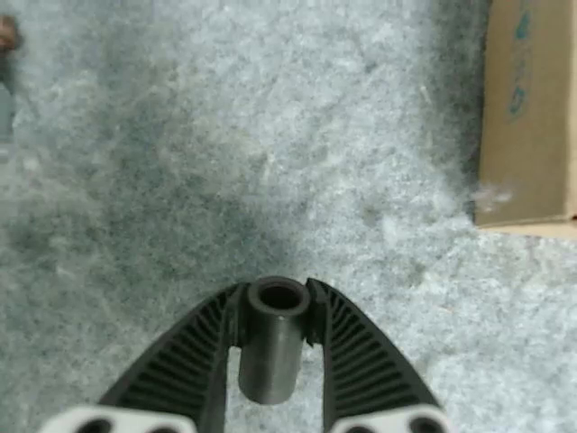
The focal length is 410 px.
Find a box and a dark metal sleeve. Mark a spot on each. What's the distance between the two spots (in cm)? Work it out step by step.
Box: at (527, 170), depth ≈ 11.4 cm
Dark metal sleeve: at (271, 361), depth ≈ 11.5 cm
Offset in the image plane ≈ 8.9 cm
Depth offset = 11.5 - 11.4 = 0.1 cm
Straight-line distance = √(offset in the image plane² + depth offset²) = √(8.9² + 0.1²) = 8.9 cm
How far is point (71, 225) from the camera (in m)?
0.14
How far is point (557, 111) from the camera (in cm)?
10.3
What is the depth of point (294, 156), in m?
0.15
